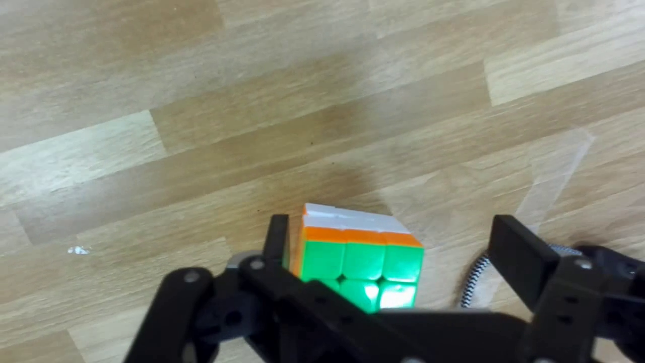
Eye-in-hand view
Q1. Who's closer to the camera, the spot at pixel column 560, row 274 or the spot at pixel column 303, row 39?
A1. spot at pixel column 560, row 274

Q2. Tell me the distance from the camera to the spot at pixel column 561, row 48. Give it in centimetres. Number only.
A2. 21.4

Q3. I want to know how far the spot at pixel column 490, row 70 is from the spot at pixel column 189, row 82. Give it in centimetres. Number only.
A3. 16.9

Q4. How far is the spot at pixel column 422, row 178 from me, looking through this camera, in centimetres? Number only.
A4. 22.5

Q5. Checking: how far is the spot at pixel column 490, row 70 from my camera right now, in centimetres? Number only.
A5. 21.3

